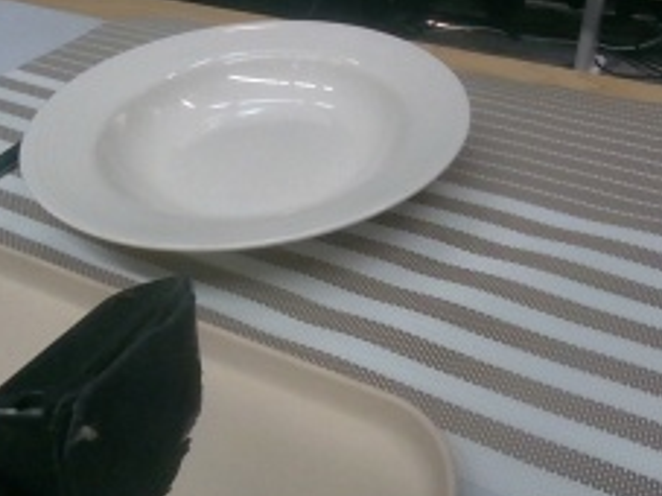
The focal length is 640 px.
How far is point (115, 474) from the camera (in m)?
0.069
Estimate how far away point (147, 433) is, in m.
0.075
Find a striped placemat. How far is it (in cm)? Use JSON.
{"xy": [514, 299], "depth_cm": 26.3}
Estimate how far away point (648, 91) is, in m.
0.430
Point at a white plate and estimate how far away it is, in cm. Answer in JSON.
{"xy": [246, 135], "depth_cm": 34.4}
